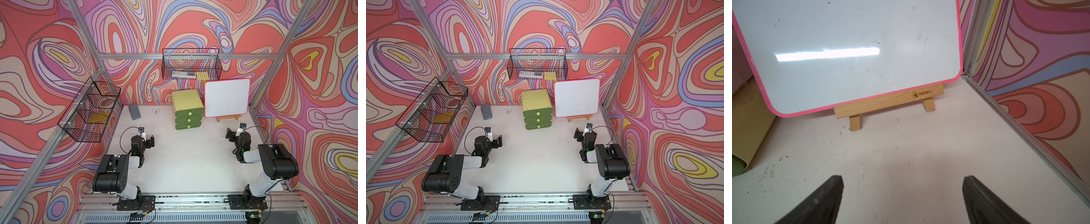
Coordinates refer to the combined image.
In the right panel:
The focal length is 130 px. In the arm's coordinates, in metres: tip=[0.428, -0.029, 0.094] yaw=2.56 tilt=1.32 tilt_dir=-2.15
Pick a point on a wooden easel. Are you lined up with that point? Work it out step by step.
Wooden easel: at (887, 103)
Spot straight below the gripper: (907, 214)
Gap right in the image ~ -0.036 m
Gap up in the image ~ 0.148 m
Image right, in the arm's axes = (cos(yaw), sin(yaw)) = (cos(2.56), sin(2.56)) = (-0.836, 0.549)
Image up, in the arm's axes = (-sin(yaw), cos(yaw)) = (-0.549, -0.836)
Move = gap right * image right + gap up * image up = -0.036 * (-0.836, 0.549) + 0.148 * (-0.549, -0.836) = (-0.051, -0.143) m
New position = tip + move = (0.428, -0.029) + (-0.051, -0.143) = (0.377, -0.172) m
Length of the move = sqrt((-0.051)**2 + (-0.143)**2) = 0.152 m
Lined up (within 0.02 m)? 0.152 >= 0.02, so no
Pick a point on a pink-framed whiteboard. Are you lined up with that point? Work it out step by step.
Pink-framed whiteboard: at (847, 54)
Spot straight below the gripper: (907, 214)
Gap right in the image ~ -0.094 m
Gap up in the image ~ 0.174 m
Image right, in the arm's axes = (cos(yaw), sin(yaw)) = (cos(2.56), sin(2.56)) = (-0.836, 0.549)
Image up, in the arm's axes = (-sin(yaw), cos(yaw)) = (-0.549, -0.836)
Move = gap right * image right + gap up * image up = -0.094 * (-0.836, 0.549) + 0.174 * (-0.549, -0.836) = (-0.017, -0.197) m
New position = tip + move = (0.428, -0.029) + (-0.017, -0.197) = (0.411, -0.226) m
Length of the move = sqrt((-0.017)**2 + (-0.197)**2) = 0.198 m
Lined up (within 0.02 m)? 0.198 >= 0.02, so no
